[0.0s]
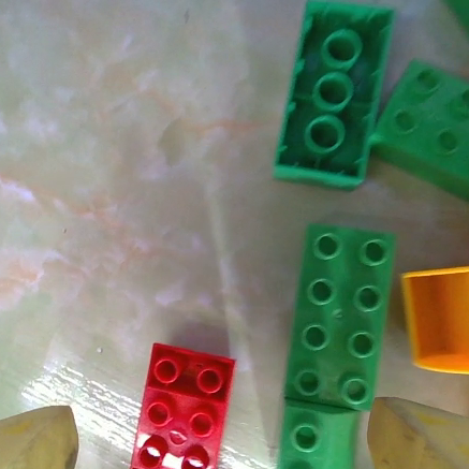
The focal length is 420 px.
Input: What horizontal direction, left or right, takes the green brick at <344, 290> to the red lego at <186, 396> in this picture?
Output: left
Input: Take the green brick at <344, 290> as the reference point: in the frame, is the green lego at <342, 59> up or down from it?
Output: up
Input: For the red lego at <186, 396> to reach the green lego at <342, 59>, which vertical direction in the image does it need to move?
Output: up
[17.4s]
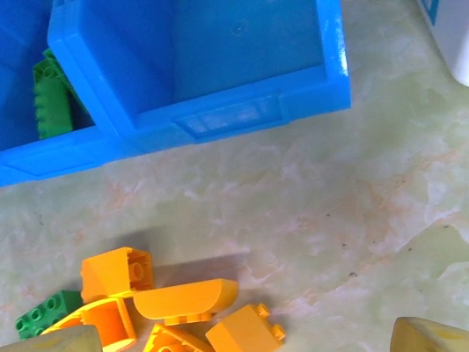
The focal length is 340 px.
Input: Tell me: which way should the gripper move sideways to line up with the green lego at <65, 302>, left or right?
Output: left
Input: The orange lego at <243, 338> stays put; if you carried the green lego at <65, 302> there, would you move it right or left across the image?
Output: right
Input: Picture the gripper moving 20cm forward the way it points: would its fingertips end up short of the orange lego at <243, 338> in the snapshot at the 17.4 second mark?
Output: no
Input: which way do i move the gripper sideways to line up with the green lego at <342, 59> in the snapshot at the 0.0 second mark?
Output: right
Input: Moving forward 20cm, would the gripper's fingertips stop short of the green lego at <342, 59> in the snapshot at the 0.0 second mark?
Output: no
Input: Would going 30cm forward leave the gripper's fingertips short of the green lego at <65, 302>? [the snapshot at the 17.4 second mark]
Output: no
